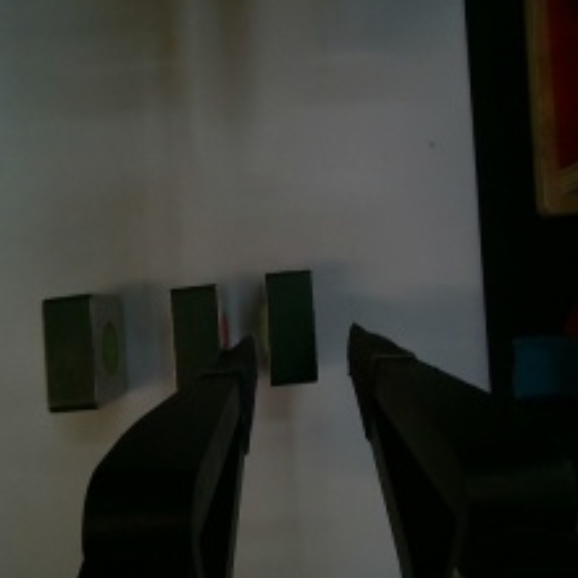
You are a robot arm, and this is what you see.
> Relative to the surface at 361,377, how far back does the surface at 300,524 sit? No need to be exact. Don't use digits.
Seventy-four millimetres
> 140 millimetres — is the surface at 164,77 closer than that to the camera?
No
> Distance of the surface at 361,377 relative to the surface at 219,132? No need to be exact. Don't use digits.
One hundred twenty-eight millimetres
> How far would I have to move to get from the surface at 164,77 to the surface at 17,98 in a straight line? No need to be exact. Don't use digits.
Seventy-five millimetres
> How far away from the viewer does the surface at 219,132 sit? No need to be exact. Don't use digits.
Two hundred twelve millimetres
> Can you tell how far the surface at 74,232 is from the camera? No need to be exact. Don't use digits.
Two hundred six millimetres
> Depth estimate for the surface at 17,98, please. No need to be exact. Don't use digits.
Two hundred seven millimetres
